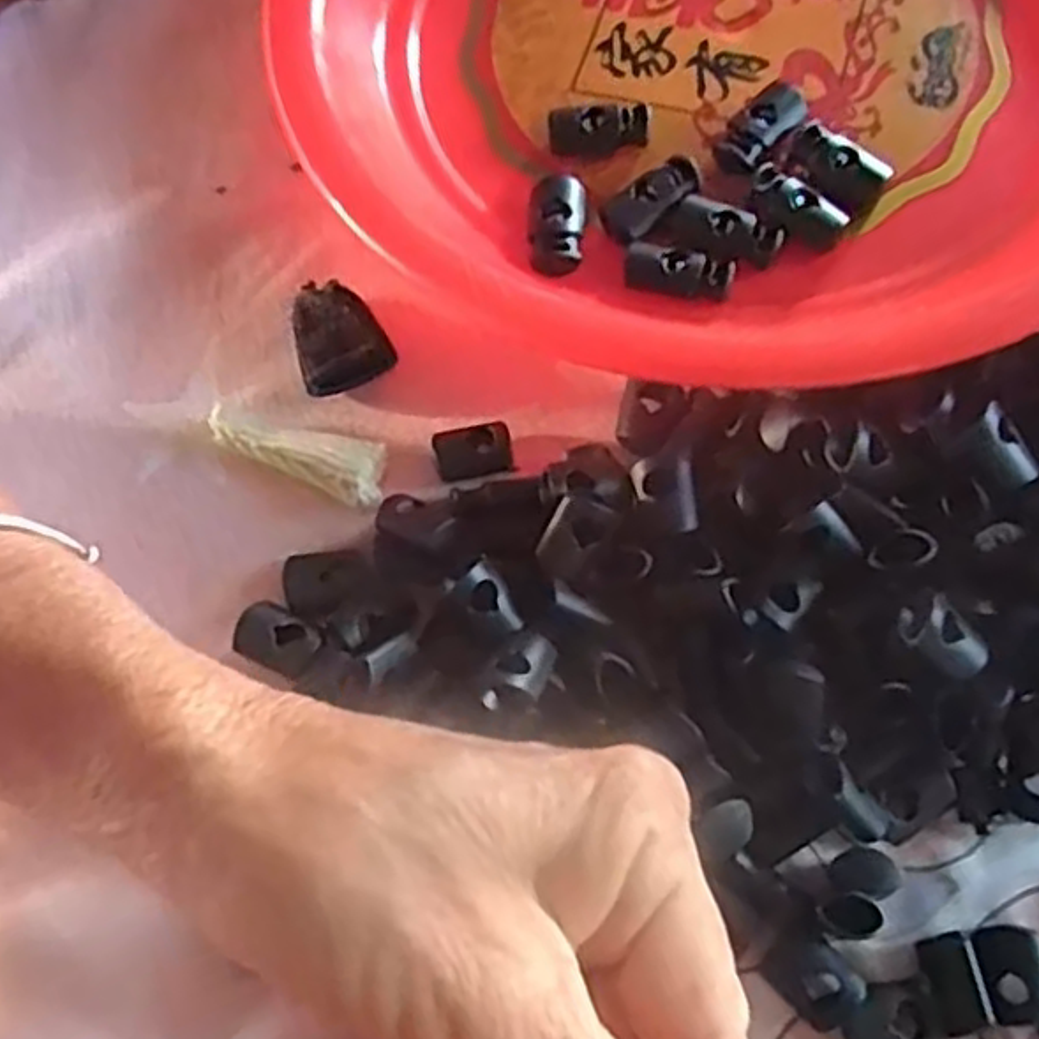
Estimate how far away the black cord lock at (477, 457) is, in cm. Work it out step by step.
Endpoints: (434, 461), (512, 445)
Physical size ≈ 2.1 cm
Size in pixels = sqrt((512 - 434)^2 + (461 - 445)^2) = 80 px
Focal length ≈ 1050 px
Depth = focal length * physical size / size in pixels = 1050 * 2.1 / 80 = 27.6 cm
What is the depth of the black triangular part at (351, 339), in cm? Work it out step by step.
Endpoints: (337, 281), (337, 396)
Physical size ≈ 3.0 cm
Size in pixels = 396 - 281 = 115 px
Depth = focal length * physical size / size in pixels = 1050 * 3.0 / 115 = 27.4 cm
